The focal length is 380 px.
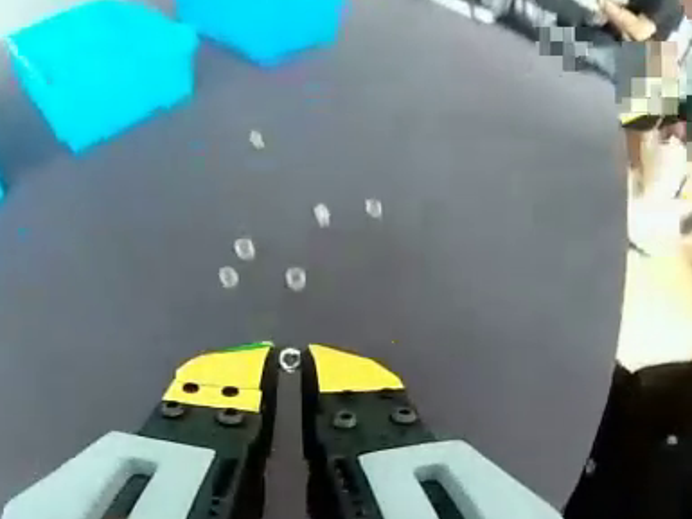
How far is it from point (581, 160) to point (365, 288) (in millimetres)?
274

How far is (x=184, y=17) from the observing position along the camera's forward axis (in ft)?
1.073

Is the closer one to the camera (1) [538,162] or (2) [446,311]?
(2) [446,311]

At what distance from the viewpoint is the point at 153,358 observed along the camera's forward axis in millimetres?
150

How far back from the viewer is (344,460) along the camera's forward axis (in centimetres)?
6.5

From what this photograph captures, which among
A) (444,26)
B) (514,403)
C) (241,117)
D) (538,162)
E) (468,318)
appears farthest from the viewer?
(444,26)

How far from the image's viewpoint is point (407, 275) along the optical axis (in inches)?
8.02

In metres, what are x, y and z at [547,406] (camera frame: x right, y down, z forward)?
(0.107, 0.082, 0.172)

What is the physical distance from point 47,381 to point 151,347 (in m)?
0.055

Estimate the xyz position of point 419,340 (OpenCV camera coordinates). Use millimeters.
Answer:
(37, 40, 183)

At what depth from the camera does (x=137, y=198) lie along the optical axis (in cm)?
19.5

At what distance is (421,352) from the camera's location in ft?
0.589

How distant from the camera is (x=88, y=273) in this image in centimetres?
16.2

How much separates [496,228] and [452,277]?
0.056 metres

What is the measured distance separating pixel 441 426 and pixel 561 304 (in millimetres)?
113

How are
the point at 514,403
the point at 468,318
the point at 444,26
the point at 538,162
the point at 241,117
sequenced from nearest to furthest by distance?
the point at 514,403 < the point at 468,318 < the point at 241,117 < the point at 538,162 < the point at 444,26

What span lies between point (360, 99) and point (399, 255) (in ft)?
0.506

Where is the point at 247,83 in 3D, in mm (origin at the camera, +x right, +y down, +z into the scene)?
(-79, -143, 281)

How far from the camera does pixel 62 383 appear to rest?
129mm

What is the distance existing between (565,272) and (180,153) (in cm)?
26.7

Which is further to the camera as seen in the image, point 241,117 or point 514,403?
point 241,117

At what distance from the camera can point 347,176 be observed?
238 mm

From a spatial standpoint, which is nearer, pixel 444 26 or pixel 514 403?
pixel 514 403
